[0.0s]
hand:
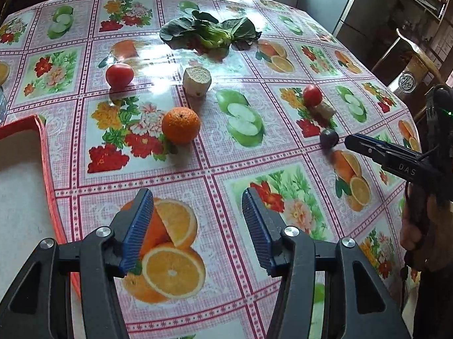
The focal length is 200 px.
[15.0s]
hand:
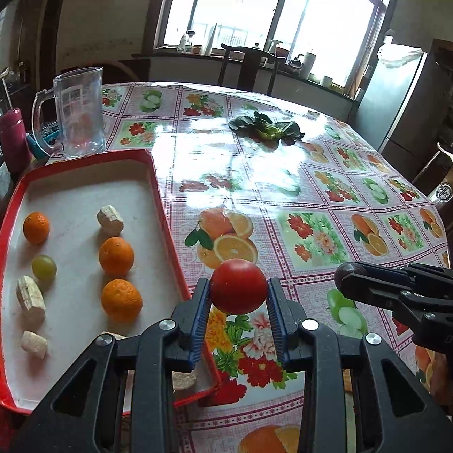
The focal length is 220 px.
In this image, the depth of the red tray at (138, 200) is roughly 9.7 in.
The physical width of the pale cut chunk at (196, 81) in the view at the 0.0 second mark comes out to 1.3 in.
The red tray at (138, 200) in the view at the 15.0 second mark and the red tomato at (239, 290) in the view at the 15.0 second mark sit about 7.8 in from each other.
